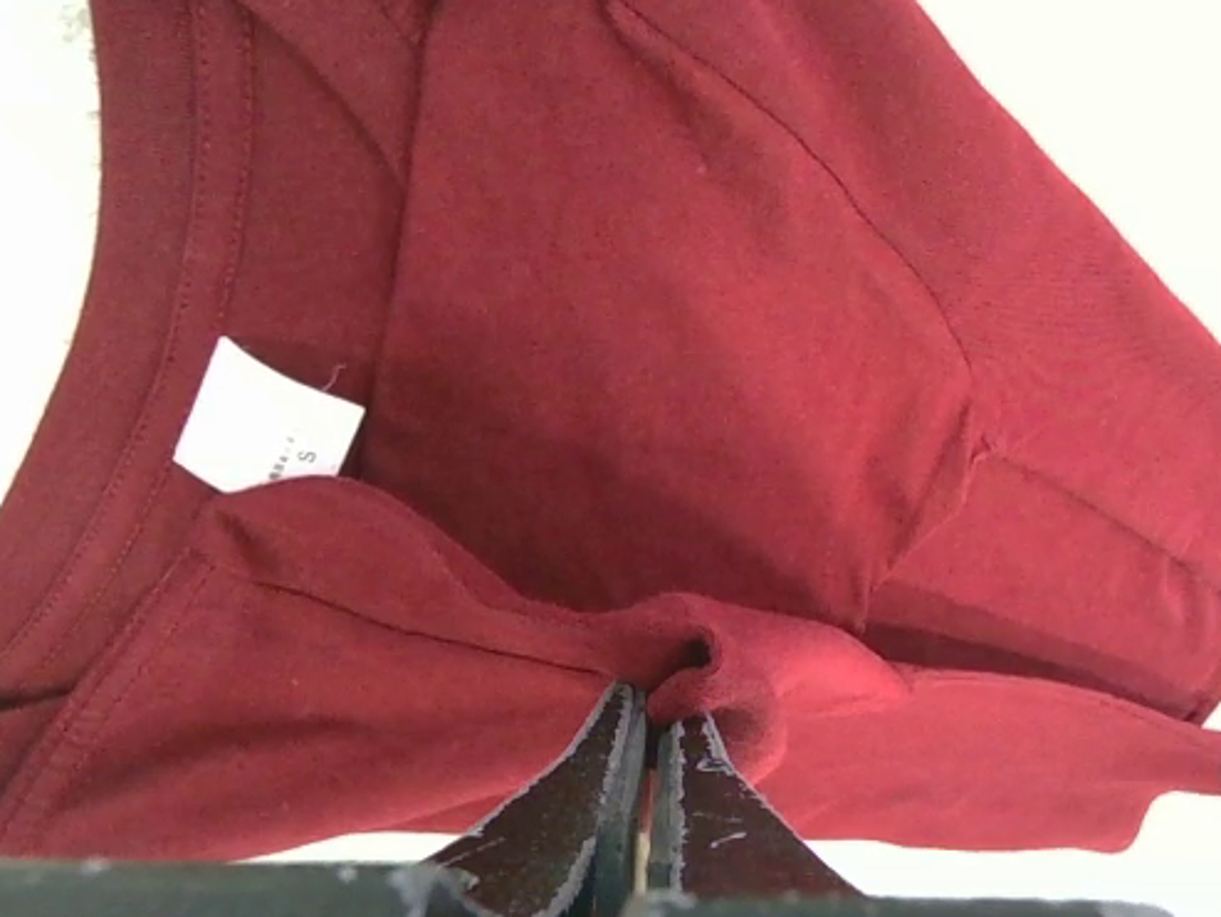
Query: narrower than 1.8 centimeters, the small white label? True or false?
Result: false
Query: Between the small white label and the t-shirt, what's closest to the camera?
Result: the small white label
